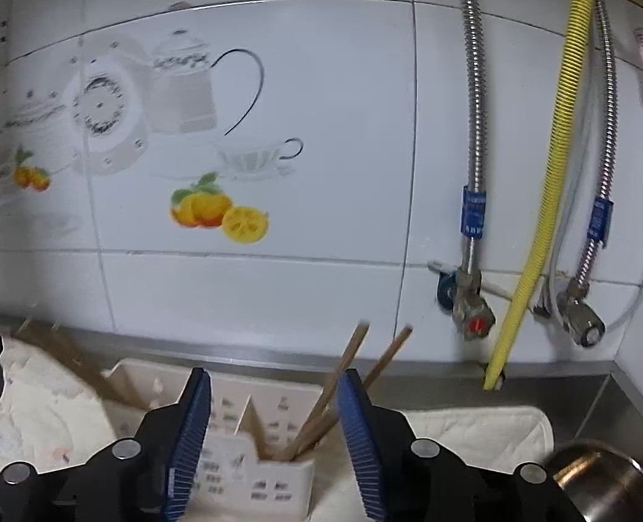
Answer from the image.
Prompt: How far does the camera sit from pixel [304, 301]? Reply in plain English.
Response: 38.4 cm or so.

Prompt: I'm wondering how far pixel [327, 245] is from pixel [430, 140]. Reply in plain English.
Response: roughly 13.9 cm

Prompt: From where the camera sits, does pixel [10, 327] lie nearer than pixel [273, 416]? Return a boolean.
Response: false

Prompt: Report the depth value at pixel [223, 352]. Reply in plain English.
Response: Depth: 39.9 cm.

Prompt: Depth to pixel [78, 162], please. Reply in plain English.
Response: I'd estimate 33.9 cm.

